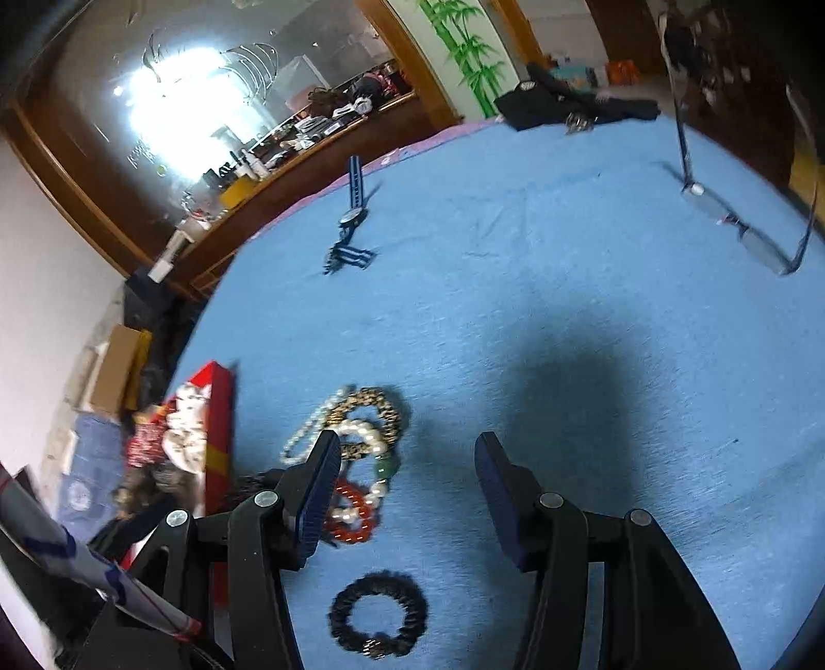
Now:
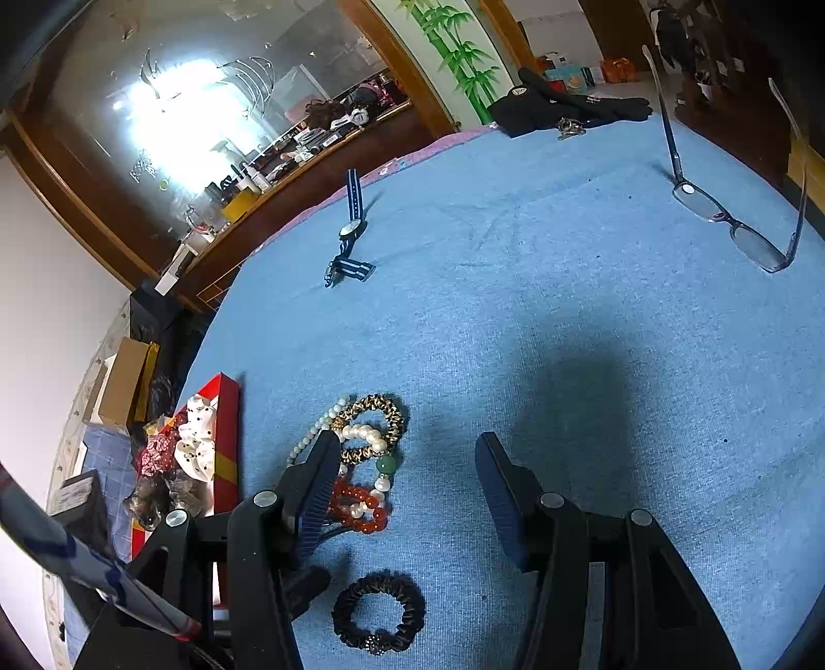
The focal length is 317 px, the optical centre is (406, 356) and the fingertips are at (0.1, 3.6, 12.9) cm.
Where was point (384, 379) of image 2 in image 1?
[384, 369]
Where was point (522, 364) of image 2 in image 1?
[531, 357]
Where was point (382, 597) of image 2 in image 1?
[381, 599]
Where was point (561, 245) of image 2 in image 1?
[570, 239]
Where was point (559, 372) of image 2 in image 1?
[567, 367]
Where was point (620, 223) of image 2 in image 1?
[629, 220]
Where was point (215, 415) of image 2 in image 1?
[206, 404]
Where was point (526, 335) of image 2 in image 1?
[535, 328]
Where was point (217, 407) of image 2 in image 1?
[209, 396]
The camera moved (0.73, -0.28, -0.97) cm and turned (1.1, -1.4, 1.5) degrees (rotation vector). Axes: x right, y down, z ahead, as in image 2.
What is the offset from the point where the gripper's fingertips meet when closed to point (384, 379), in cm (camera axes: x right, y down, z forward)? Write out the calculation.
Match in image 1: (384, 369)
Lens distortion: small
Corrected for the turn = (384, 369) rotated by (-1.1, 1.4, -1.5) degrees = (392, 376)
Disparity in x = 392 − 384 = 8 px, too small to triangulate
Estimated depth ≈ 23.8 cm
Right of the camera = (x − centre x) × depth ÷ focal length = (384 − 406) × 23.8 ÷ 317 = -1.7 cm
Down from the camera = (y − centre y) × depth ÷ focal length = (379 − 356) × 23.8 ÷ 317 = 1.7 cm
From the fingertips = (right, down, depth) − fingertips = (-1.7, 1.7, 23.8) − (0.1, 3.6, 12.9) = (-1.8, -1.9, 10.9) cm
Would closing now pinch that exact spot? no
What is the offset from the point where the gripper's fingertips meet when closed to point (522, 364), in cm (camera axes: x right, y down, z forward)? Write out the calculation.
Match in image 1: (531, 357)
Lens distortion: too large to triangulate
Estimated depth ≈ 18.5 cm
Right of the camera ≈ 7.1 cm
Down from the camera ≈ 0.5 cm
From the fingertips = (right, down, depth) − fingertips = (7.1, 0.5, 18.5) − (0.1, 3.6, 12.9) = (7.0, -3.1, 5.6) cm
Would closing now pinch that exact spot? no
